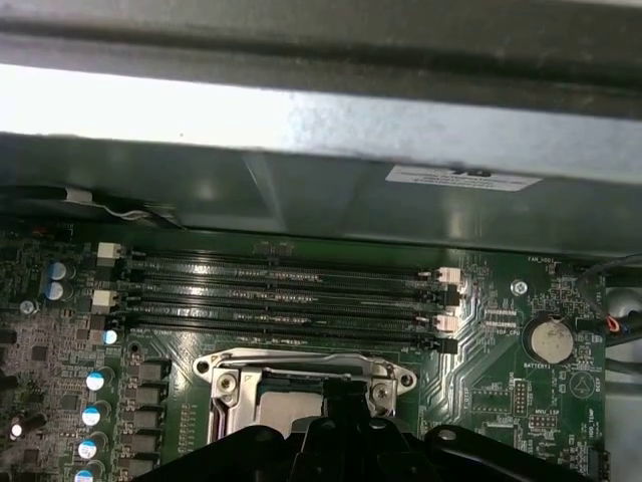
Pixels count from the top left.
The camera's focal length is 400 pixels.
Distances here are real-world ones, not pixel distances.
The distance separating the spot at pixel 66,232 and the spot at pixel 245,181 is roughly 12.1 cm.
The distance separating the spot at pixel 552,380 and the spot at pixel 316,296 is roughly 11.9 cm.
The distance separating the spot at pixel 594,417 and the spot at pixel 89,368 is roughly 23.6 cm.
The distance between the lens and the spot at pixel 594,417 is 18.6 cm.
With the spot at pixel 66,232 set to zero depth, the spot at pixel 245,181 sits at -7.1 cm.
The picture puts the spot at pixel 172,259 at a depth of 18.4 cm.
